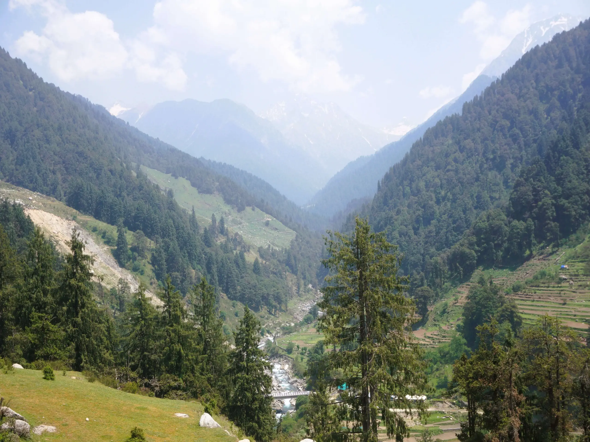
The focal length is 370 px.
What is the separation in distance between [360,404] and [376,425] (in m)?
1.25

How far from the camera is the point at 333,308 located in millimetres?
18734

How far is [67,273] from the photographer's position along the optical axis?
109 ft

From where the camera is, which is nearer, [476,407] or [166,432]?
[166,432]

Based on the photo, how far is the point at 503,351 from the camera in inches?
1028

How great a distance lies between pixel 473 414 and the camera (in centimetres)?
2736

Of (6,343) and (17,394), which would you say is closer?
(17,394)

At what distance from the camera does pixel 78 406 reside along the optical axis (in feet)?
65.2

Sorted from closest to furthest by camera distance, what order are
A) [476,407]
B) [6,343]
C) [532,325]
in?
1. [476,407]
2. [6,343]
3. [532,325]

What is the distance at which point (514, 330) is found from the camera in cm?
7656

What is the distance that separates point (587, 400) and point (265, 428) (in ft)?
75.1

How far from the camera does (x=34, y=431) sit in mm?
16016

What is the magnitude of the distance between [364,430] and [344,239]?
31.8 ft

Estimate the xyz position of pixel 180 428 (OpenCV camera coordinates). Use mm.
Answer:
(-6470, 11746, 21000)

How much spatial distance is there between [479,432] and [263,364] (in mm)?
17742

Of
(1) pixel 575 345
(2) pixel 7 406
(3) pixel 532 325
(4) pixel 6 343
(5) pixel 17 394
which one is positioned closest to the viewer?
(2) pixel 7 406

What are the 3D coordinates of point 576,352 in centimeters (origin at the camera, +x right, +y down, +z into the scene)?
(1896, 883, 2494)

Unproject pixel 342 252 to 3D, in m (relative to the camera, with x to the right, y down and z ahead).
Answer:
(2.45, 1.60, 19.02)

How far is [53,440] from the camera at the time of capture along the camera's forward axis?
51.9 ft

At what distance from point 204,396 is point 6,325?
1936cm

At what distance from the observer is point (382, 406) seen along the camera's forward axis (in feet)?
59.5

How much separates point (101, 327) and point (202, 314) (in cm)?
913

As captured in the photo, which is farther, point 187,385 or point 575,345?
point 575,345
